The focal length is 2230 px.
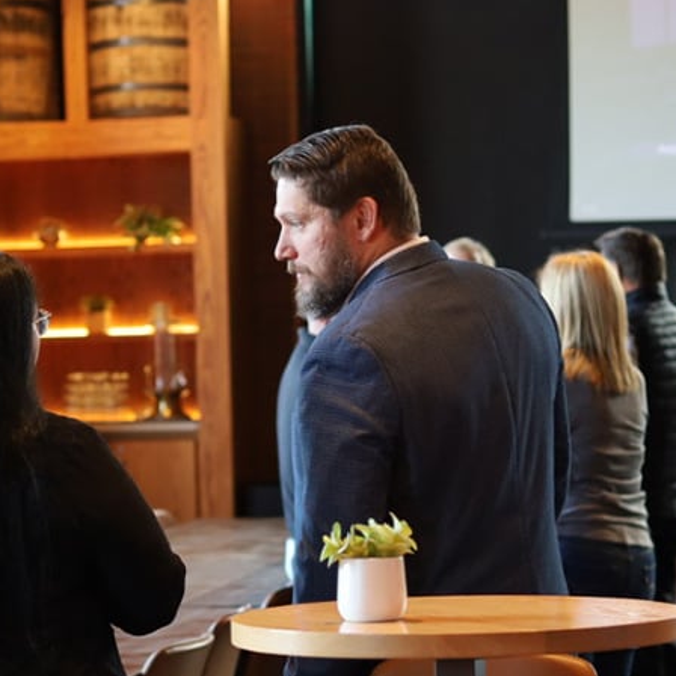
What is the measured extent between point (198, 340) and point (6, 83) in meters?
1.49

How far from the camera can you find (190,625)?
5.21 meters

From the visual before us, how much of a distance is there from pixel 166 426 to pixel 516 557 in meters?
7.11

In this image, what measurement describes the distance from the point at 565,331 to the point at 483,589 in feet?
7.89

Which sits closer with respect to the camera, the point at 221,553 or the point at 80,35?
the point at 221,553

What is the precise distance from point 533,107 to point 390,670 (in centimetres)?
837

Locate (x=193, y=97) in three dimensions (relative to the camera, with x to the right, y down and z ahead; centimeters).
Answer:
(-67, -111, 1036)

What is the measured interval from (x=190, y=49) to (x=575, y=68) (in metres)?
1.91

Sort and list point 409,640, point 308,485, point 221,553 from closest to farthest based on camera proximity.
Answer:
point 409,640
point 308,485
point 221,553

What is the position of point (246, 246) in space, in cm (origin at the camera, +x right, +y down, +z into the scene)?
(-47, -46, 1138)

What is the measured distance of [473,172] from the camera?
11.4 meters

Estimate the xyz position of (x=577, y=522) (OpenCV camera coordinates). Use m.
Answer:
(0.59, 0.46, 5.53)

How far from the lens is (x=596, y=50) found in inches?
430

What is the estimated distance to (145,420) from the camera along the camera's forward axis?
10.5 m

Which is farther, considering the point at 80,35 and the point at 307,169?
the point at 80,35

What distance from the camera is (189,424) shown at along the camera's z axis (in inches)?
408

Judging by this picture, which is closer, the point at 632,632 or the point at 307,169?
the point at 632,632

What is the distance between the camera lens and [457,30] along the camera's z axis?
37.6ft

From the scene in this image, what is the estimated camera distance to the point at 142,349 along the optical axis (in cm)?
1089

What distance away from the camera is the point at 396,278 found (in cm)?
333

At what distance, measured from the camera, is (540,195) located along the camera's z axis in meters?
11.4

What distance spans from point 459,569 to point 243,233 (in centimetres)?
813

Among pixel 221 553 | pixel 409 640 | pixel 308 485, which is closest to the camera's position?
pixel 409 640
